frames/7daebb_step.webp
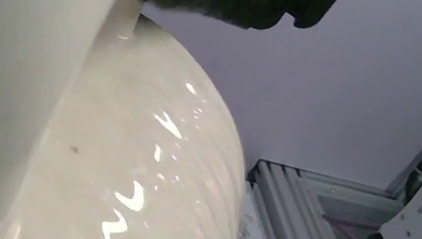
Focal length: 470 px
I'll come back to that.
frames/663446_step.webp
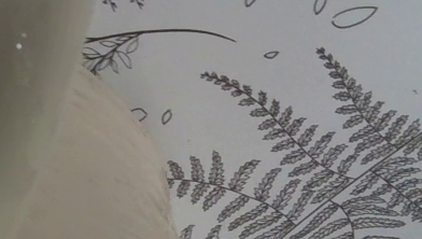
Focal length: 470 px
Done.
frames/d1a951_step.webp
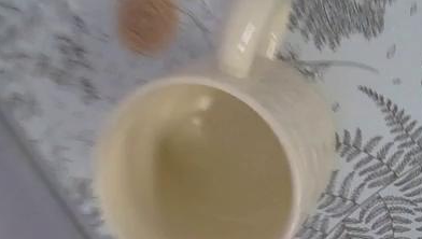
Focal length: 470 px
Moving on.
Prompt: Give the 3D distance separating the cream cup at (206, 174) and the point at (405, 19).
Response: 5.2in.

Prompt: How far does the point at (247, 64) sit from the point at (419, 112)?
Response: 4.1in.

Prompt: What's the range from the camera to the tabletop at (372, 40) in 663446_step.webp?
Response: 4.5in.

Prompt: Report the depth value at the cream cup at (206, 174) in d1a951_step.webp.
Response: 11.0in.

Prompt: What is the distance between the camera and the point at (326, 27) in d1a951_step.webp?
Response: 9.6in.

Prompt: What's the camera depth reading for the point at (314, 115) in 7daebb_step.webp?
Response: 31.2in.

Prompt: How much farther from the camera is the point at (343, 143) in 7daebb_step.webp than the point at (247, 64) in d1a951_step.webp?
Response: 25.8in.

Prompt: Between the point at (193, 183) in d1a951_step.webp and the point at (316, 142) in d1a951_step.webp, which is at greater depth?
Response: The point at (193, 183) in d1a951_step.webp.

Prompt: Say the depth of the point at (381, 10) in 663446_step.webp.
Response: 4.4in.

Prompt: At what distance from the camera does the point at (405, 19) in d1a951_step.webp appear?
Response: 9.2in.

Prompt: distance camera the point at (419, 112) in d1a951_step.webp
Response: 9.4in.

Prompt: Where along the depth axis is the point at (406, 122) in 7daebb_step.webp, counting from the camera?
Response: 32.9in.

